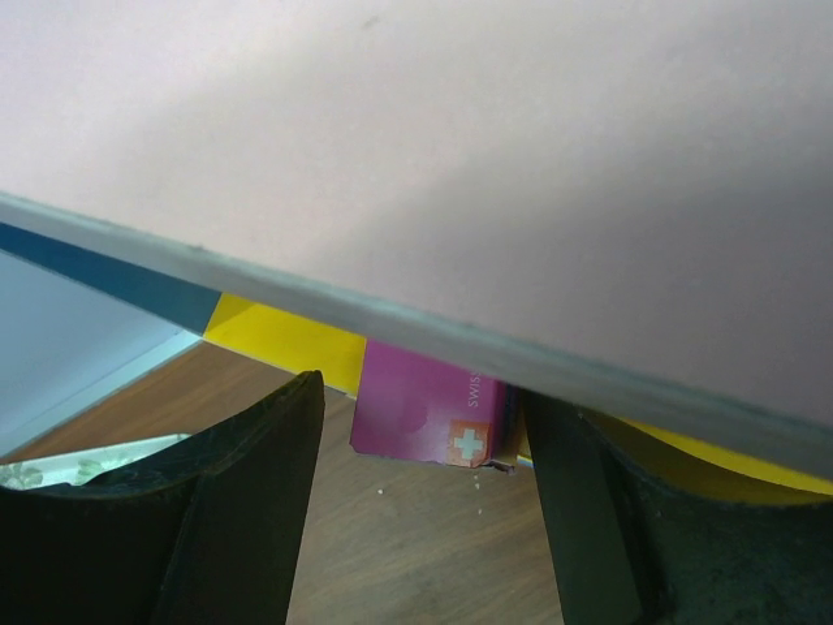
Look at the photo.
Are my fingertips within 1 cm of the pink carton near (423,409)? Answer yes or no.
No
